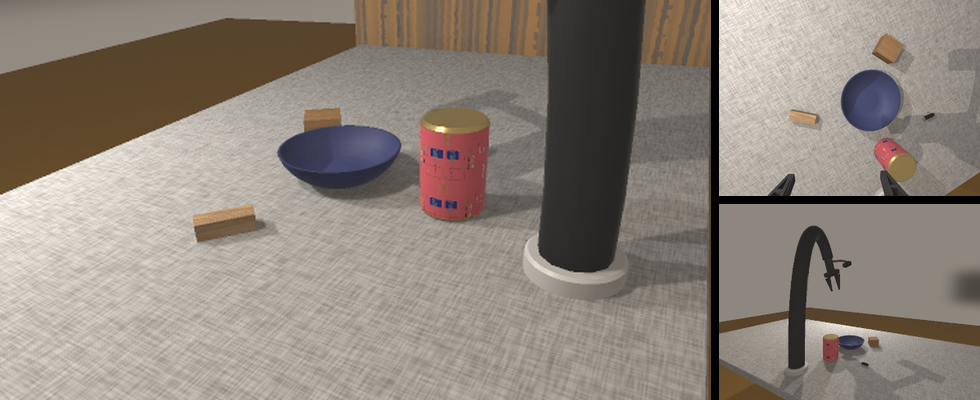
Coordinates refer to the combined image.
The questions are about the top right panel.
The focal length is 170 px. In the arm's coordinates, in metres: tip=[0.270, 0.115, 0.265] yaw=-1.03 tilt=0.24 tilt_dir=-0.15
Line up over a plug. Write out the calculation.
Plug: pixel (928, 116)
Going straight down, the gripper lands at: (824, 111)
Gap right in the picture ≈ 0.308 m
Gap up in the picture ≈ -0.031 m
Picture right, in the arm's axes = (cos(yaw), sin(yaw)) = (cos(-1.03), sin(-1.03)) = (0.515, -0.857)
Picture up, in the arm's axes = (-sin(yaw), cos(yaw)) = (0.857, 0.515)
Move = gap right × picture right + gap up × picture up = 0.308 × (0.515, -0.857) + (-0.031) × (0.857, 0.515) = (0.132, -0.280) m
Goal = tip + move = (0.270, 0.115) + (0.132, -0.280) = (0.402, -0.165) m
Distance to move = √(0.132² + (-0.280)²) = 0.310 m
Already lined up (within 0.02 m)? 0.310 ≥ 0.02, so no
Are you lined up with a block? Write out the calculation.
Block: pixel (802, 117)
Going straight down, the gripper lands at: (824, 111)
Gap right in the picture ≈ -0.057 m
Gap up in the picture ≈ -0.008 m
Picture right, in the arm's axes = (cos(yaw), sin(yaw)) = (cos(-1.03), sin(-1.03)) = (0.515, -0.857)
Picture up, in the arm's axes = (-sin(yaw), cos(yaw)) = (0.857, 0.515)
Move = gap right × picture right + gap up × picture up = -0.057 × (0.515, -0.857) + (-0.008) × (0.857, 0.515) = (-0.036, 0.045) m
Goal = tip + move = (0.270, 0.115) + (-0.036, 0.045) = (0.234, 0.160) m
Distance to move = √((-0.036)² + 0.045²) = 0.058 m
Lined up (within 0.02 m)? 0.058 ≥ 0.02, so no
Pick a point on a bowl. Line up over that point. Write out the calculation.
Bowl: pixel (870, 100)
Going straight down, the gripper lands at: (824, 111)
Gap right in the picture ≈ 0.129 m
Gap up in the picture ≈ 0.024 m
Picture right, in the arm's axes = (cos(yaw), sin(yaw)) = (cos(-1.03), sin(-1.03)) = (0.515, -0.857)
Picture up, in the arm's axes = (-sin(yaw), cos(yaw)) = (0.857, 0.515)
Move = gap right × picture right + gap up × picture up = 0.129 × (0.515, -0.857) + 0.024 × (0.857, 0.515) = (0.087, -0.098) m
Goal = tip + move = (0.270, 0.115) + (0.087, -0.098) = (0.357, 0.017) m
Distance to move = √(0.087² + (-0.098)²) = 0.131 m
Already lined up (within 0.02 m)? 0.131 ≥ 0.02, so no
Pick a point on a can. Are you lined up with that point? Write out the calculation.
Can: pixel (895, 159)
Going straight down, the gripper lands at: (824, 111)
Gap right in the picture ≈ 0.155 m
Gap up in the picture ≈ -0.103 m
Picture right, in the arm's axes = (cos(yaw), sin(yaw)) = (cos(-1.03), sin(-1.03)) = (0.515, -0.857)
Picture up, in the arm's axes = (-sin(yaw), cos(yaw)) = (0.857, 0.515)
Move = gap right × picture right + gap up × picture up = 0.155 × (0.515, -0.857) + (-0.103) × (0.857, 0.515) = (-0.008, -0.186) m
Goal = tip + move = (0.270, 0.115) + (-0.008, -0.186) = (0.262, -0.071) m
Distance to move = √((-0.008)² + (-0.186)²) = 0.186 m
Lined up (within 0.02 m)? 0.186 ≥ 0.02, so no
